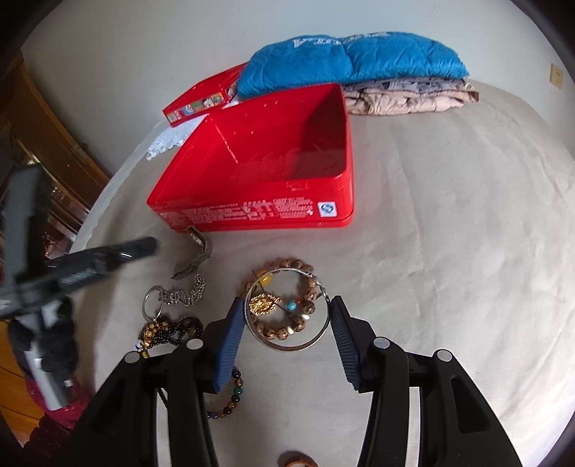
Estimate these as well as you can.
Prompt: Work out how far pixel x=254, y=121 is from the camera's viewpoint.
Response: Around 36.0 cm.

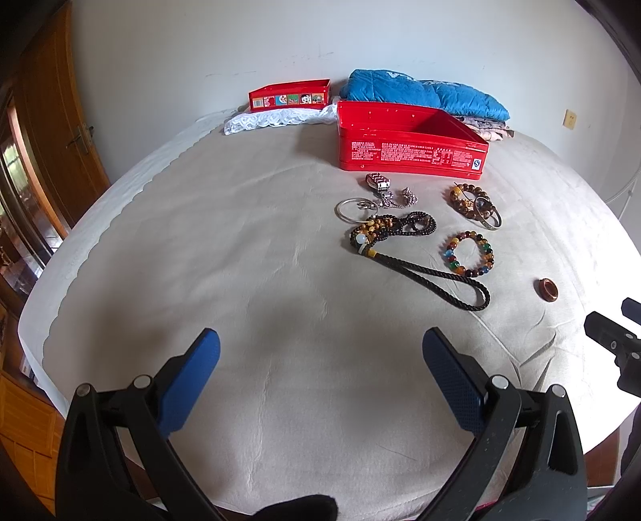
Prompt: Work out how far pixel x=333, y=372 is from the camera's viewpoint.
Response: Around 16.4 cm.

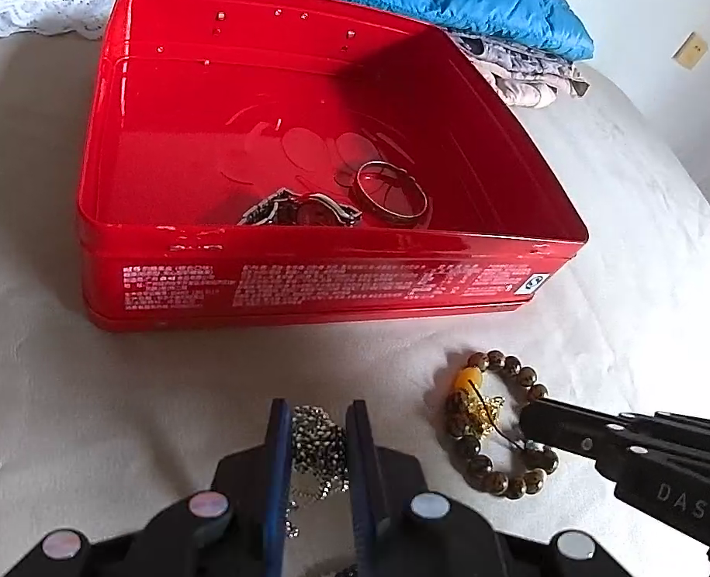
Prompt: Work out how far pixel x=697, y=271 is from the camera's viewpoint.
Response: Around 46.2 cm.

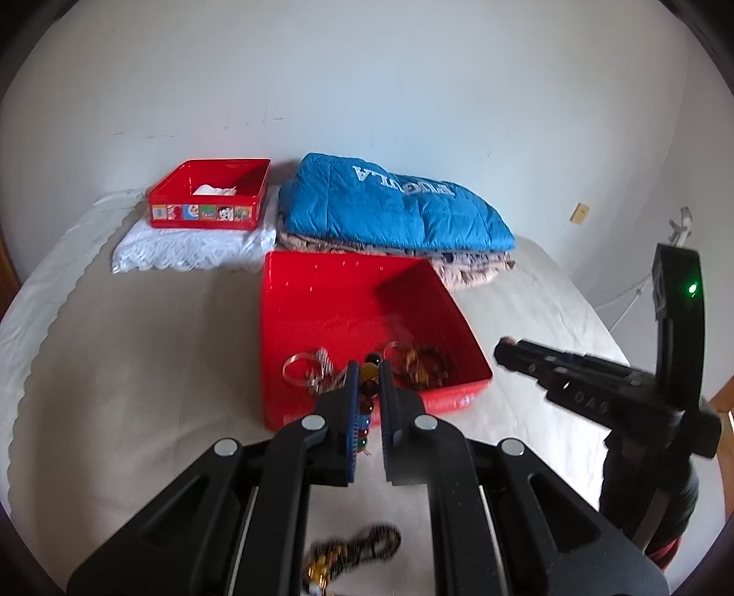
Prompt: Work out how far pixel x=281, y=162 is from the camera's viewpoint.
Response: Around 62.3 cm.

